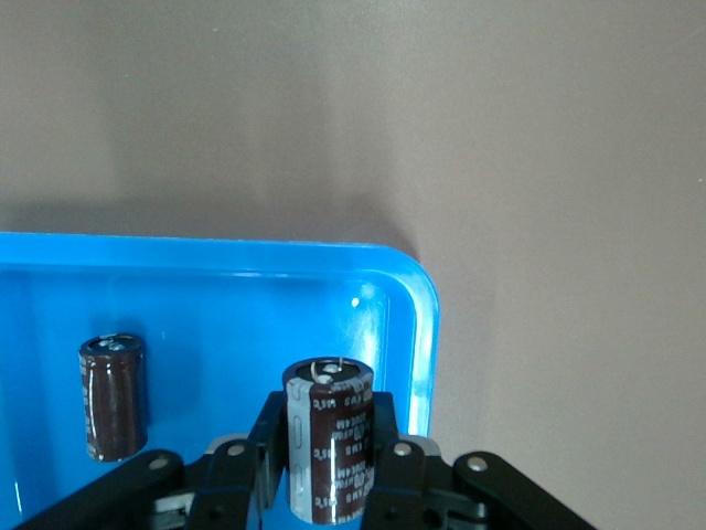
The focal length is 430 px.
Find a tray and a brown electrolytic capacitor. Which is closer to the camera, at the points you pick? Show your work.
Tray: at (224, 314), depth ≈ 23.7 cm
Brown electrolytic capacitor: at (111, 358), depth ≈ 21.1 cm
Compare the depths: 21.1 < 23.7
Answer: brown electrolytic capacitor
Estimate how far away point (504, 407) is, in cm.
26.4
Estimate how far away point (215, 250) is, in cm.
19.7
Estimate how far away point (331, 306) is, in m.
0.24
